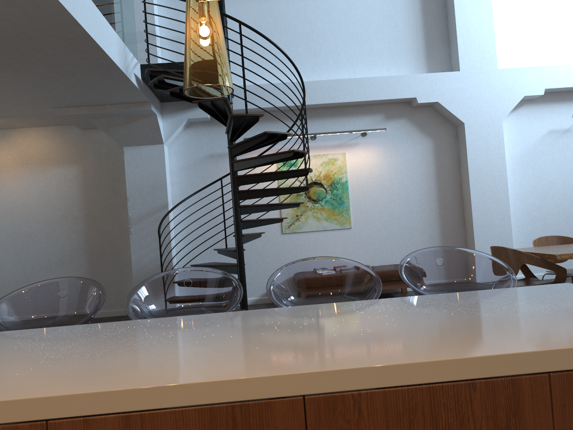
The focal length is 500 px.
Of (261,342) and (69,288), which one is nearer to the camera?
(261,342)

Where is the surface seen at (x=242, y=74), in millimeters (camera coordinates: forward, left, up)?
(7812, 700, 2207)

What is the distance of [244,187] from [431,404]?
678 centimetres

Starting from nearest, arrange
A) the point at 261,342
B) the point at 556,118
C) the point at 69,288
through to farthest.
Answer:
the point at 261,342 → the point at 69,288 → the point at 556,118

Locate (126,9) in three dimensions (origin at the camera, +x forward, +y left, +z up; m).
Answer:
(5.98, 1.93, 2.48)

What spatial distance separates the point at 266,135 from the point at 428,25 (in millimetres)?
4126

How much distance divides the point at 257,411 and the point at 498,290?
130cm

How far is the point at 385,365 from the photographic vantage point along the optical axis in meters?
1.11

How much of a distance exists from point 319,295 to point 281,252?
5.33m

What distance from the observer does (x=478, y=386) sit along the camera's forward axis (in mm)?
1120

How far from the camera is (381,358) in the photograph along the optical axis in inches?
45.9

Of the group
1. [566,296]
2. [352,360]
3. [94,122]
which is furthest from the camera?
[94,122]

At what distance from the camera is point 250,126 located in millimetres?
5701

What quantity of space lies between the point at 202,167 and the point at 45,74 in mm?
2857

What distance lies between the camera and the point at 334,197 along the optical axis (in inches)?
308

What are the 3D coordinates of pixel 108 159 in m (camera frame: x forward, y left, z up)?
(7.69, 2.76, 0.85)

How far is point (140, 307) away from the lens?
2.29m

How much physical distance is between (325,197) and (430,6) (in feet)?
11.5

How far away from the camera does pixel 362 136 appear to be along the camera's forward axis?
7.88 m

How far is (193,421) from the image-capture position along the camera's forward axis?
42.9 inches

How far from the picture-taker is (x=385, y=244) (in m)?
7.86

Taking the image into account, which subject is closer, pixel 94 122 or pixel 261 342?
pixel 261 342

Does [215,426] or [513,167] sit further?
[513,167]
